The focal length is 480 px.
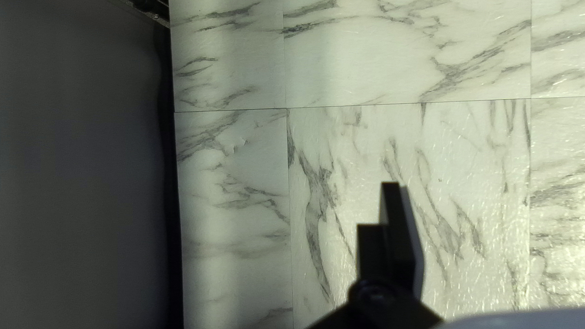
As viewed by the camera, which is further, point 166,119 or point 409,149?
point 166,119

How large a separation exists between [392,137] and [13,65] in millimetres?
407

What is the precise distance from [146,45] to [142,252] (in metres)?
0.271

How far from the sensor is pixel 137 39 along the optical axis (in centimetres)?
65.1

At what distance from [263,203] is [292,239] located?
0.207ft

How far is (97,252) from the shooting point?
562mm

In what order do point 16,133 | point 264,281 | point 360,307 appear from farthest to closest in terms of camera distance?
point 264,281, point 16,133, point 360,307

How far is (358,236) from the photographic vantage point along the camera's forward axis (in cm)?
12.7

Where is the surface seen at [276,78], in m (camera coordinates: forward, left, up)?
(0.651, 0.019, 0.113)

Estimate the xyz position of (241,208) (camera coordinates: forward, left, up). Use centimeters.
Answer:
(66.4, 6.9, -6.0)

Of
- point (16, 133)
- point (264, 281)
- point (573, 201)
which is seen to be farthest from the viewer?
point (264, 281)

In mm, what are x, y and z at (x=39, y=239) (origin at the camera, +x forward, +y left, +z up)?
(485, 241, -73)

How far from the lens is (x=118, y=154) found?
0.605 m

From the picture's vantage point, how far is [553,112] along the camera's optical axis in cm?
56.8

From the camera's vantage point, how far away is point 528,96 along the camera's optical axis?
0.575 meters

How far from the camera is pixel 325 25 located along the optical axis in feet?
2.085

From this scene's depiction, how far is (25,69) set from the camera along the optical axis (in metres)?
0.480

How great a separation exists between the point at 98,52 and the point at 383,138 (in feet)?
1.140

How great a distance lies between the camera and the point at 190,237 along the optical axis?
0.681m

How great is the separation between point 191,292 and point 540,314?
654 millimetres

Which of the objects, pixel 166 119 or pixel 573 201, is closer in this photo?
pixel 573 201

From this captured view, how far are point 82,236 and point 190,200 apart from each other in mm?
165

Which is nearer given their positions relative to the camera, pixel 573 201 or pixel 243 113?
pixel 573 201
